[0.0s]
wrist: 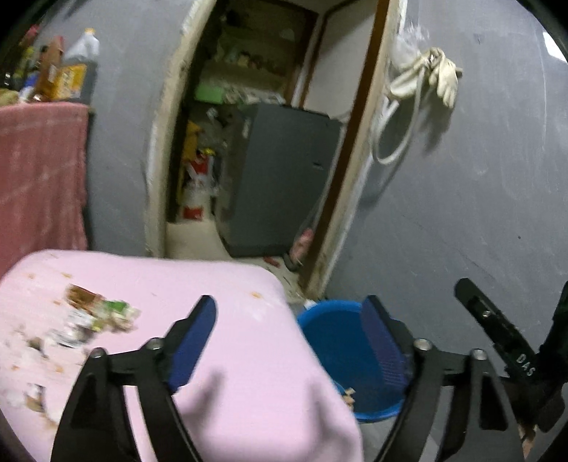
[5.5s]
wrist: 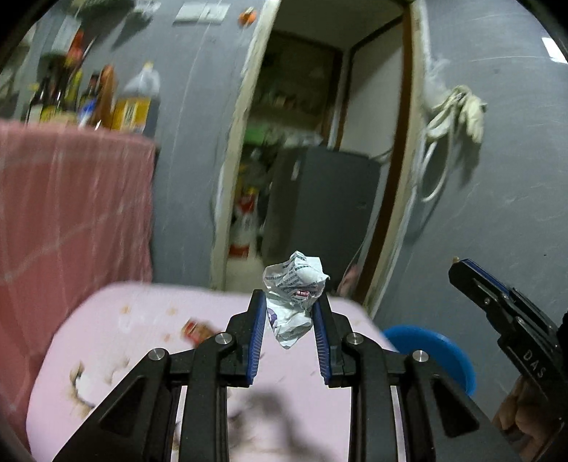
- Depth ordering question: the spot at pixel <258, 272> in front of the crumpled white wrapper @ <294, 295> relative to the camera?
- No.
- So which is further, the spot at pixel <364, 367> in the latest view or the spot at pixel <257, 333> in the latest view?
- The spot at pixel <257, 333> in the latest view.
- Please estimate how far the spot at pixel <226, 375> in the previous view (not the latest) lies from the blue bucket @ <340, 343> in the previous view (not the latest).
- 38 cm.
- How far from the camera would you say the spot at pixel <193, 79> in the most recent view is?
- 52 cm.
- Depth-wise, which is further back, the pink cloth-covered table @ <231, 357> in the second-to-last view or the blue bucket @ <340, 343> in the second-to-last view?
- The blue bucket.
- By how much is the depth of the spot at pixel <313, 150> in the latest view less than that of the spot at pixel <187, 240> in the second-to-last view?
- 24 cm.
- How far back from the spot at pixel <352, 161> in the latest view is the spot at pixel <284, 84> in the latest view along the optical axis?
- 59 cm.
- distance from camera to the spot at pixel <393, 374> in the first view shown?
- 6 cm.
